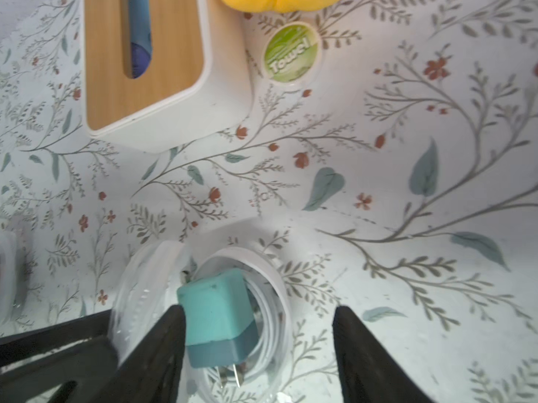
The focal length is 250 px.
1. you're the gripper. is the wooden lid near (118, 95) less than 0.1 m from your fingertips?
No.
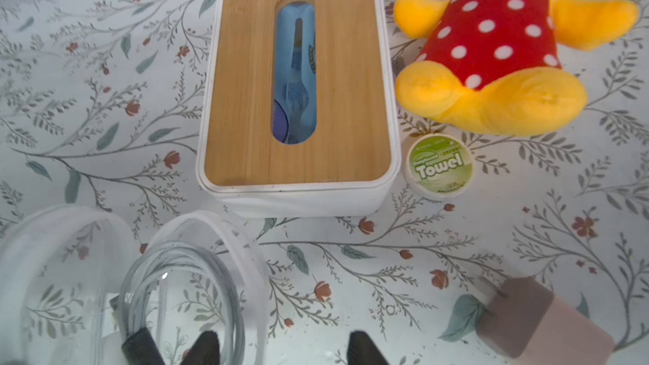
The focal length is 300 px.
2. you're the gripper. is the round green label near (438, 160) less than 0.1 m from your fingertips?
No.
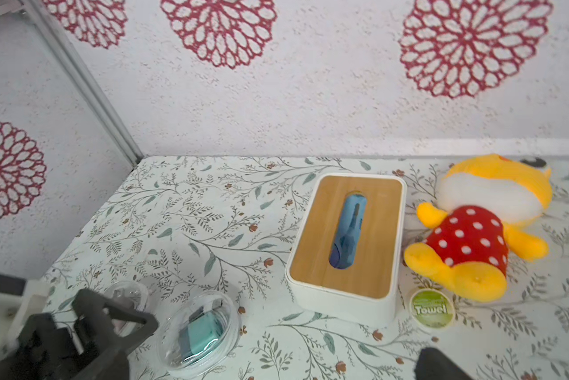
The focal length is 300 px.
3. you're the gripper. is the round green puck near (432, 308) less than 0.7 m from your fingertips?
Yes.
